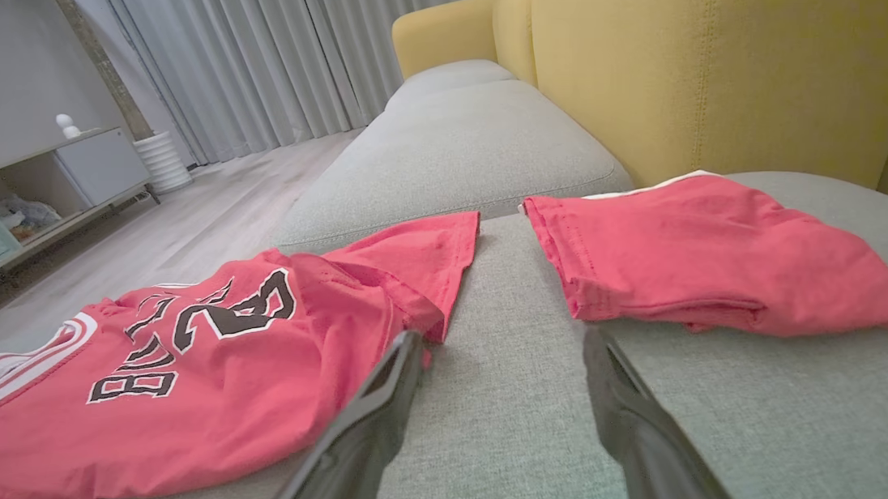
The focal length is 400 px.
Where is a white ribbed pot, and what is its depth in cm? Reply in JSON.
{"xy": [170, 177], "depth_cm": 265.1}
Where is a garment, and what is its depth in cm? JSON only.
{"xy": [689, 252], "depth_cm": 20.6}
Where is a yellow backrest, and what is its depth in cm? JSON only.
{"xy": [718, 78], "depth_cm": 45.3}
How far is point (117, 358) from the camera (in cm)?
27.6
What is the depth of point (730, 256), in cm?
20.1
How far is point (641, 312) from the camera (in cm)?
19.3
